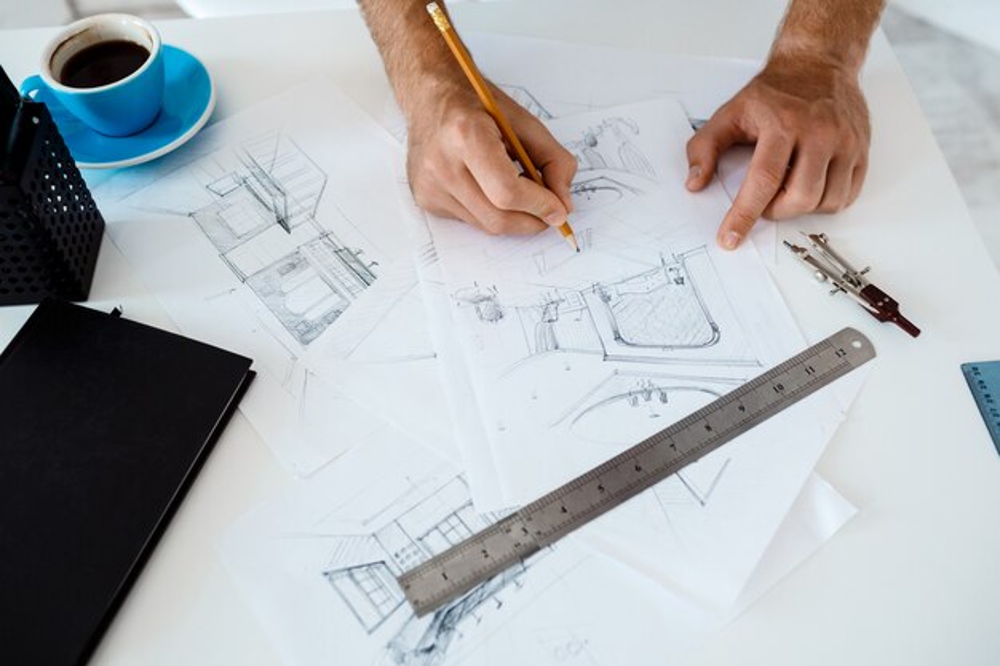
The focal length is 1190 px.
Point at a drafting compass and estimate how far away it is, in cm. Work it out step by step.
Location: (850, 281)
Endpoints: (785, 241), (919, 334)
Apparent size = sqrt((919 - 785)**2 + (334 - 241)**2) = 163 px
Real size ~ 10.5 cm
Distance = focal length * real size / apparent size = 1190 * 10.5 / 163 = 76.7 cm
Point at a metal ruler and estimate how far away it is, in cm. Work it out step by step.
Location: (631, 473)
Endpoints: (408, 598), (865, 339)
Apparent size = sqrt((865 - 408)**2 + (598 - 339)**2) = 525 px
Real size ~ 30.4 cm
Distance = focal length * real size / apparent size = 1190 * 30.4 / 525 = 68.9 cm
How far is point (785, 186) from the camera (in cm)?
79.9
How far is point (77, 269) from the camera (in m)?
0.749
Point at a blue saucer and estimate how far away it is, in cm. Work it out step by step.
Location: (154, 138)
Endpoints: (69, 150), (214, 87)
Apparent size = sqrt((214 - 69)**2 + (150 - 87)**2) = 158 px
Real size ~ 10.9 cm
Distance = focal length * real size / apparent size = 1190 * 10.9 / 158 = 82.1 cm
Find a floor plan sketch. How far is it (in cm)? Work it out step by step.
Location: (267, 248)
Endpoints: (254, 107), (296, 475)
Apparent size = sqrt((296 - 254)**2 + (475 - 107)**2) = 370 px
Real size ~ 24.6 cm
Distance = focal length * real size / apparent size = 1190 * 24.6 / 370 = 79.1 cm
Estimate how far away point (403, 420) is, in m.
0.712
